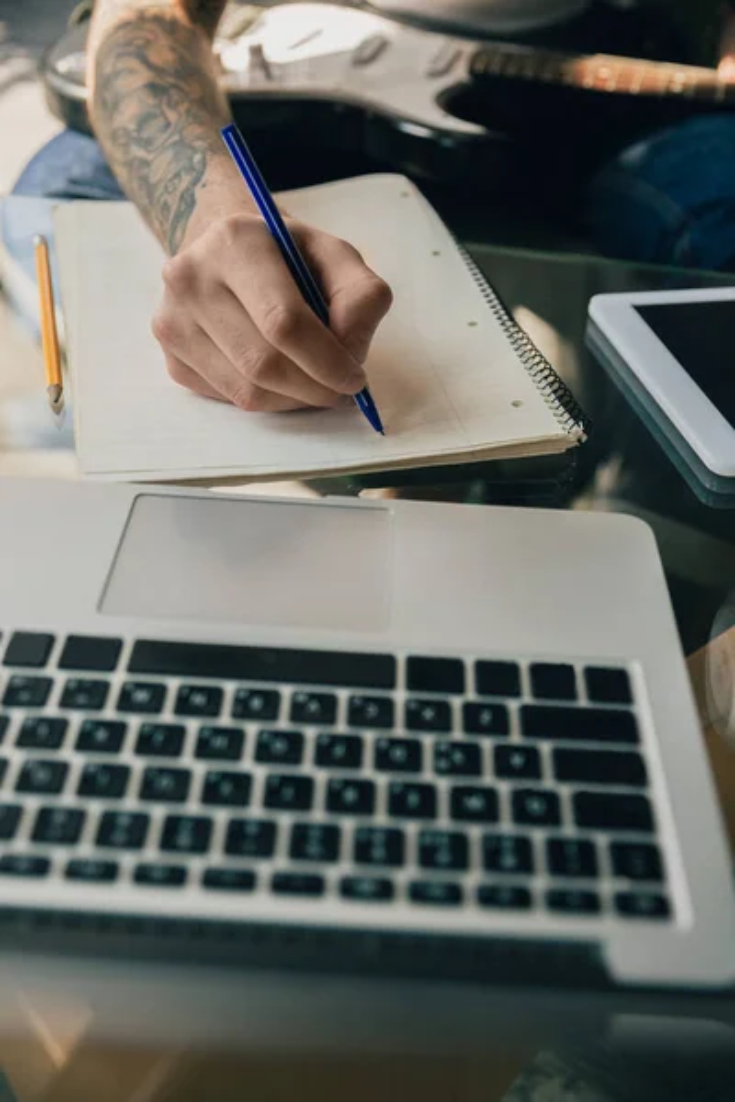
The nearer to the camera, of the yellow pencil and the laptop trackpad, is the laptop trackpad.
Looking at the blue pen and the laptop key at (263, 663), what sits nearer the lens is the laptop key.
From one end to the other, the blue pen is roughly 5.7 inches.
